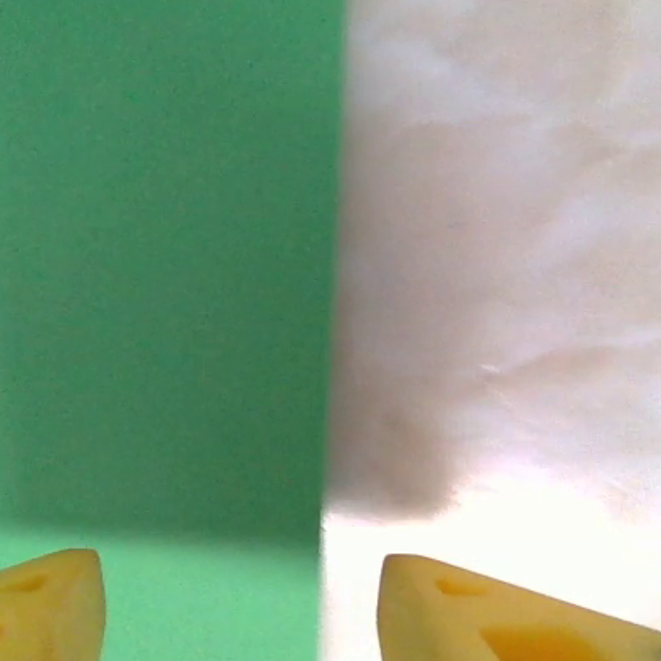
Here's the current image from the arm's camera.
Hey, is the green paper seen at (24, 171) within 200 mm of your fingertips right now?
yes
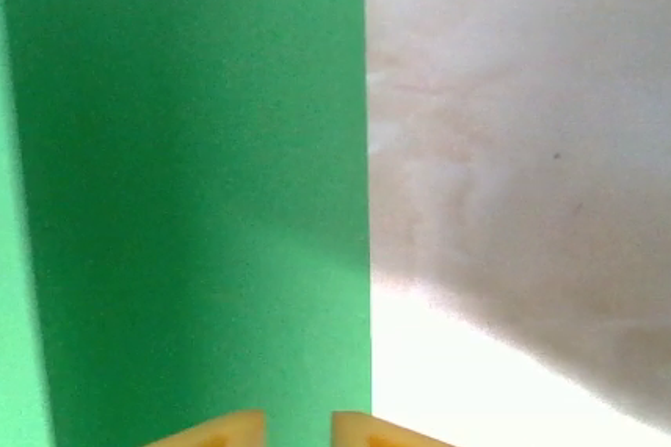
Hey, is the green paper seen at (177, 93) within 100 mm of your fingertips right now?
yes
